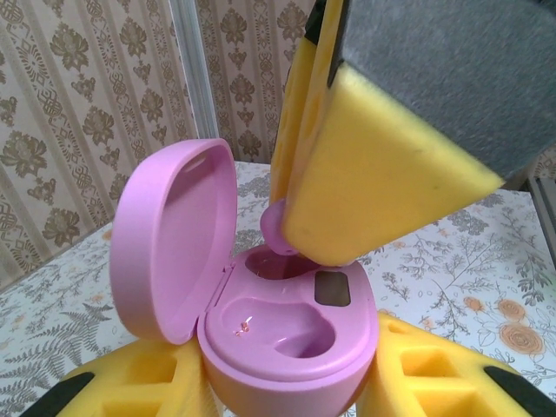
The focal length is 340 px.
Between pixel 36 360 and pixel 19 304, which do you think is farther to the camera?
pixel 19 304

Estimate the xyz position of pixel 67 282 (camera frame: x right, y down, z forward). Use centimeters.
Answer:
(-31.4, 10.8, 49.3)

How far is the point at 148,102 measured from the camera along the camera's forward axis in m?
0.73

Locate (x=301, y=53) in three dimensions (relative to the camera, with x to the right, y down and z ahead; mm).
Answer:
(6, -46, 100)

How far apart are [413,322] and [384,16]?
38.7cm

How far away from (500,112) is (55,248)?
68.9 cm

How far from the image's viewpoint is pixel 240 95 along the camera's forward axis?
0.82 metres

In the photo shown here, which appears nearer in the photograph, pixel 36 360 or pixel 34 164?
pixel 36 360

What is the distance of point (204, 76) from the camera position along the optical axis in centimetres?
81.8

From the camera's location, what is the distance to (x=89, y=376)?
61mm

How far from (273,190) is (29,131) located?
0.59 m

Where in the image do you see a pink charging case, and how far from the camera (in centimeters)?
[291, 343], 7.2 centimeters

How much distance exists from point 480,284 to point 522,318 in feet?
0.19

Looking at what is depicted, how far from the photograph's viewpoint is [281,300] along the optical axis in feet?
0.26

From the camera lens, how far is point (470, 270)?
442 mm

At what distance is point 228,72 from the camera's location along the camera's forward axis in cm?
79.9

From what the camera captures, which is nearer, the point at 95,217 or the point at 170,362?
the point at 170,362

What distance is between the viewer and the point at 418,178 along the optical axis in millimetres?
58
